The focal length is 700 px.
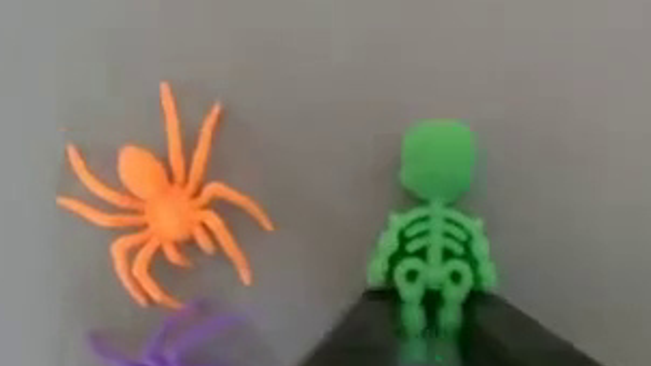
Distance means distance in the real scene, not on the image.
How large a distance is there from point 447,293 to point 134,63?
0.184ft

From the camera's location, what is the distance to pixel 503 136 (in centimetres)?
10.1

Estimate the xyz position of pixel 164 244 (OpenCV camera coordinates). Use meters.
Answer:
(-0.023, 0.009, 0.103)

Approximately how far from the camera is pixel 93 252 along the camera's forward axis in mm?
106

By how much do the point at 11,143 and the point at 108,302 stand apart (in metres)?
0.03

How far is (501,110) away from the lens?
3.99 inches

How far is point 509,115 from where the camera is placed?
10.1 cm

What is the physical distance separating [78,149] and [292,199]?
0.106 feet

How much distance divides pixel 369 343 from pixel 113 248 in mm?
43

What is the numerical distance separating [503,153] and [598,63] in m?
0.02

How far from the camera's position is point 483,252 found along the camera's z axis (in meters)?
0.10

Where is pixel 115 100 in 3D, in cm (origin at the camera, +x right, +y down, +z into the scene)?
(-3.1, -1.2, 10.5)

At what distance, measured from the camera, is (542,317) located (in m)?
0.10

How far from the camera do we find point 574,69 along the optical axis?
10.0cm

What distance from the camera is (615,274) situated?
0.329 ft

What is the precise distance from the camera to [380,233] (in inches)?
4.02

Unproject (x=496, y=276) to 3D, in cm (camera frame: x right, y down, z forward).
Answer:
(2.5, 1.4, 10.1)
